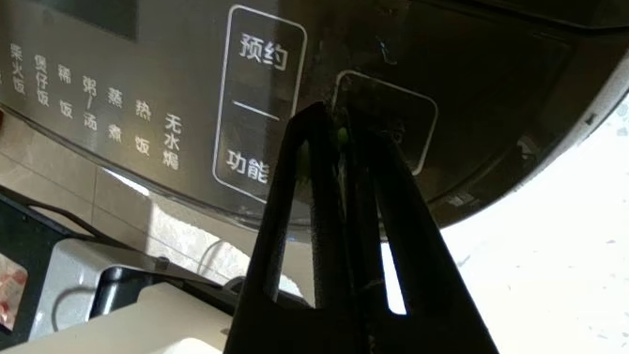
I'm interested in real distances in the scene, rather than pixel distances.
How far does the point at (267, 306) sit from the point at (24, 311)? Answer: 459mm
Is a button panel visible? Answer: yes
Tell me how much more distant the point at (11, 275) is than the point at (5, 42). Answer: 314mm
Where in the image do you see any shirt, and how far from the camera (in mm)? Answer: not in this picture
